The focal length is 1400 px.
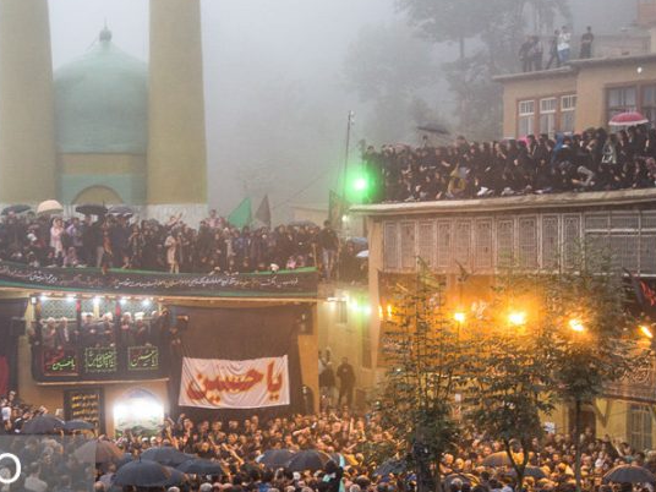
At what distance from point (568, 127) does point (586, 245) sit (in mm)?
21823

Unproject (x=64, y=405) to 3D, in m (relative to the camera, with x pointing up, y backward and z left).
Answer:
(-3.83, -33.27, 6.33)

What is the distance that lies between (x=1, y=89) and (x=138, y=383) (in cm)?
1346

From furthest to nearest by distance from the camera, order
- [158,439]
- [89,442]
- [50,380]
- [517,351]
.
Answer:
[50,380] → [158,439] → [89,442] → [517,351]

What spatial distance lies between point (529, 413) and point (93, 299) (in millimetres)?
18492

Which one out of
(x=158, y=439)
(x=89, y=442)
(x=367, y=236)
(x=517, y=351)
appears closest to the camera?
(x=517, y=351)

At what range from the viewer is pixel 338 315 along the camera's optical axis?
129 feet

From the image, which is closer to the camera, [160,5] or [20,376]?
[20,376]

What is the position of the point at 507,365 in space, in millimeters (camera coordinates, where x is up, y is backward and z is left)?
(-1415, -16658, -2121)

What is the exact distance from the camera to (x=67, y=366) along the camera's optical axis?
1290 inches

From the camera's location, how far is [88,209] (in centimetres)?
3521

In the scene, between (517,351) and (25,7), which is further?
(25,7)

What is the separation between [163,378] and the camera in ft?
112

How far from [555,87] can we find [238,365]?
12.4 meters

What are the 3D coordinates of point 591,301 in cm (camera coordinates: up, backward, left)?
(-67, -1697, -317)

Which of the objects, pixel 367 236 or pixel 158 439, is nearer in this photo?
pixel 158 439

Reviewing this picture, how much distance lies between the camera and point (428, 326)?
16.0m

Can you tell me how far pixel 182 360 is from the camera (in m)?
33.9

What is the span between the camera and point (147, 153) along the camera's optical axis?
44.7 metres

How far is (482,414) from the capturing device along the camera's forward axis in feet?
54.7

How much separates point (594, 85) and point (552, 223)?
28.2 ft

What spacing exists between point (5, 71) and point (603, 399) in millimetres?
22772

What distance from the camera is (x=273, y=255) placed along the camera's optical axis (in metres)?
35.7
